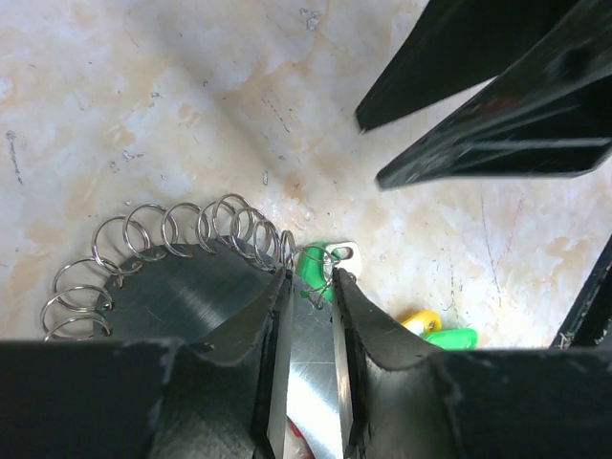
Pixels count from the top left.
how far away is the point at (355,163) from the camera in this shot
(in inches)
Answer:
Maybe 7.8 inches.
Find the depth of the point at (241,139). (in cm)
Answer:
Approximately 17.1 centimeters.
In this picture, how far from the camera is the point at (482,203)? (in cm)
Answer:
Roughly 24.0 centimeters from the viewpoint.
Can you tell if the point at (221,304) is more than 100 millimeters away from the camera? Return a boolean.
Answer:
True
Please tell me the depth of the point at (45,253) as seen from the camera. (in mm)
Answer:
It's about 136 millimeters away.
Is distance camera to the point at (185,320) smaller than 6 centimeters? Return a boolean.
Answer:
False
